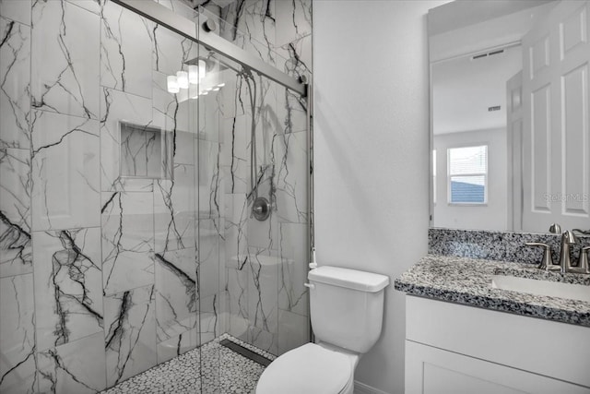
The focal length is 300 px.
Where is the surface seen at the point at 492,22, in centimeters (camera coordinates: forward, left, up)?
(136, -90, 79)

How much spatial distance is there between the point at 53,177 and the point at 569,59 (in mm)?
2418

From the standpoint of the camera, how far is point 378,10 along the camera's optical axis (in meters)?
1.62

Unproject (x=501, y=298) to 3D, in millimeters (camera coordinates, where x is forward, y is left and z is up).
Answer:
(839, -577, -284)

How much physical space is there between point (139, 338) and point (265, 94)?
1674 mm

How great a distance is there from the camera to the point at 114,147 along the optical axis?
5.84 feet

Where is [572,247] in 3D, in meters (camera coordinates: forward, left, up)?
(1.17, -1.09, -0.20)

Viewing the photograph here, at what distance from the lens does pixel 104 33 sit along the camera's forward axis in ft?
5.68

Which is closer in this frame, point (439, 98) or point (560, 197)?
point (560, 197)

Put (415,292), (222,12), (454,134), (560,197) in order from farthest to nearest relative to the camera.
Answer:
(222,12)
(454,134)
(560,197)
(415,292)

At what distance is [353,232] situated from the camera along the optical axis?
1.73 meters

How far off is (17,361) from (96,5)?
6.27 ft

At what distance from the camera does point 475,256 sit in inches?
54.0

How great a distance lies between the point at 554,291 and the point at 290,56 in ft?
6.00

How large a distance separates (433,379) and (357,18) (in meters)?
1.75

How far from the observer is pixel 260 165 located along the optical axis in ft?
5.37

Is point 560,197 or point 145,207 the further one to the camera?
point 145,207

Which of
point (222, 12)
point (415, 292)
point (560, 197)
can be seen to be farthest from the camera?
point (222, 12)

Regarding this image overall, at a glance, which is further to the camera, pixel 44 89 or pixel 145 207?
pixel 145 207

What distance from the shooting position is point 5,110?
1.42m

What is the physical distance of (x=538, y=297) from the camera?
86 cm

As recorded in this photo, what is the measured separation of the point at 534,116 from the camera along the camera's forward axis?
1.27 meters

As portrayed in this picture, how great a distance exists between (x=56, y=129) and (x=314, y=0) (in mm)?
1664
